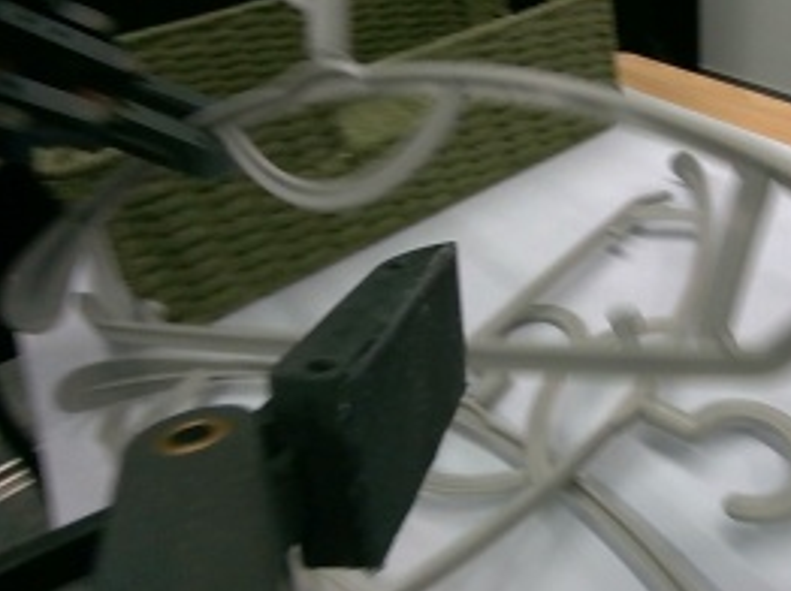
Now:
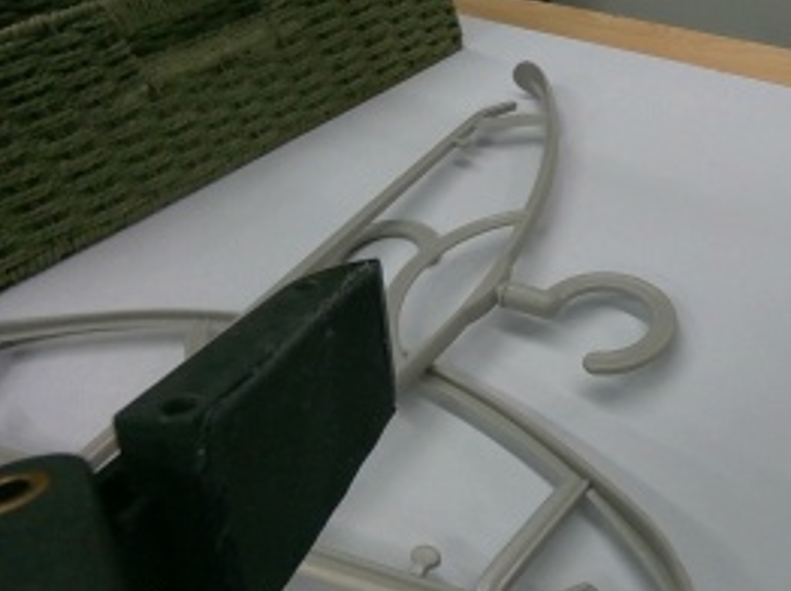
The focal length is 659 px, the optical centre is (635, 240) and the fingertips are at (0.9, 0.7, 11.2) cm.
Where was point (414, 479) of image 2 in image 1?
out of view
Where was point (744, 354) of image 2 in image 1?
out of view
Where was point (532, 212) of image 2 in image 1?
[681, 321]
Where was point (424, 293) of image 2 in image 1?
[572, 392]
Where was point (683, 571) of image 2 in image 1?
out of view
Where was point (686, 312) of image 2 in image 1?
out of view
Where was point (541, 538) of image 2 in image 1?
out of view
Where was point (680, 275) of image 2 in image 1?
out of view
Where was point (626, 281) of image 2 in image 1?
[771, 415]
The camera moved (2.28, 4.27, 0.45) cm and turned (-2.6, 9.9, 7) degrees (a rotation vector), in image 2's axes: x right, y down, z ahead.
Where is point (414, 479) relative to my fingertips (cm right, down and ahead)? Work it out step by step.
Same point in image 1: out of view, so can't triangulate
Depth ~ 25.2 cm
Right of the camera = (x - centre x) * depth / focal length = (414 - 635) * 25.2 / 659 = -8.5 cm
Down from the camera = (y - centre y) * depth / focal length = (479 - 240) * 25.2 / 659 = 9.1 cm
From the fingertips = (right, down, depth) - fingertips = (-8.5, 9.1, 25.2) - (0.9, 0.7, 11.2) = (-9.4, 8.4, 14.0) cm
Between the fingers? no
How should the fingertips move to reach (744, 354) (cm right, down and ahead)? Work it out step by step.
Same point in image 1: out of view, so can't triangulate
Depth ~ 28.4 cm
Right of the camera = (x - centre x) * depth / focal length = (744 - 635) * 28.4 / 659 = 4.7 cm
Down from the camera = (y - centre y) * depth / focal length = (354 - 240) * 28.4 / 659 = 4.9 cm
From the fingertips = (right, down, depth) - fingertips = (4.7, 4.9, 28.4) - (0.9, 0.7, 11.2) = (3.8, 4.2, 17.2) cm
Between the fingers? no
